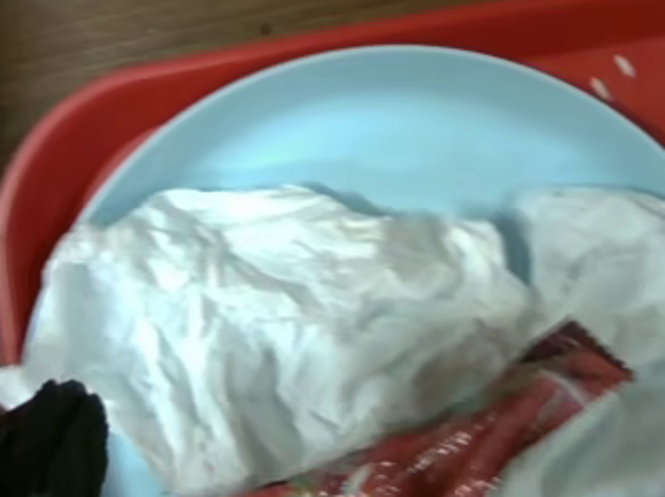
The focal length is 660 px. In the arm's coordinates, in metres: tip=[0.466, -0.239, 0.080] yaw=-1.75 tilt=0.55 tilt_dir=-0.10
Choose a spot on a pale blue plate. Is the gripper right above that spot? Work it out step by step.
Pale blue plate: pixel (364, 124)
Going straight down, the gripper lands at: (415, 351)
Error right in the image ≈ -0.013 m
Error up in the image ≈ 0.056 m
Image right, in the arm's axes = (cos(yaw), sin(yaw)) = (cos(-1.75), sin(-1.75)) = (-0.178, -0.984)
Image up, in the arm's axes = (-sin(yaw), cos(yaw)) = (0.984, -0.178)
Move = error right × image right + error up × image up = -0.013 × (-0.178, -0.984) + 0.056 × (0.984, -0.178) = (0.057, 0.003) m
New position = tip + move = (0.466, -0.239) + (0.057, 0.003) = (0.523, -0.236) m
Distance to move = √(0.057² + 0.003²) = 0.057 m
Lined up (within 0.02 m)? 0.057 ≥ 0.02, so no
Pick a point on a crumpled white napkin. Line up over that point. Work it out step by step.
Crumpled white napkin: pixel (265, 324)
Going straight down, the gripper lands at: (415, 351)
Error right in the image ≈ -0.038 m
Error up in the image ≈ 0.005 m
Image right, in the arm's axes = (cos(yaw), sin(yaw)) = (cos(-1.75), sin(-1.75)) = (-0.178, -0.984)
Image up, in the arm's axes = (-sin(yaw), cos(yaw)) = (0.984, -0.178)
Move = error right × image right + error up × image up = -0.038 × (-0.178, -0.984) + 0.005 × (0.984, -0.178) = (0.012, 0.037) m
New position = tip + move = (0.466, -0.239) + (0.012, 0.037) = (0.478, -0.202) m
Distance to move = √(0.012² + 0.037²) = 0.039 m
Lined up before moving (within 0.02 m)? 0.039 ≥ 0.02, so no
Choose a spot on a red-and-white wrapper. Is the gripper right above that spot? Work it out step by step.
Red-and-white wrapper: pixel (427, 467)
Going straight down, the gripper lands at: (415, 351)
Error right in the image ≈ 0.004 m
Error up in the image ≈ -0.021 m
Image right, in the arm's axes = (cos(yaw), sin(yaw)) = (cos(-1.75), sin(-1.75)) = (-0.178, -0.984)
Image up, in the arm's axes = (-sin(yaw), cos(yaw)) = (0.984, -0.178)
Move = error right × image right + error up × image up = 0.004 × (-0.178, -0.984) + (-0.021) × (0.984, -0.178) = (-0.021, 0.000) m
New position = tip + move = (0.466, -0.239) + (-0.021, 0.000) = (0.445, -0.239) m
Distance to move = √((-0.021)² + 0.000²) = 0.021 m
Lined up (within 0.02 m)? 0.021 ≥ 0.02, so no
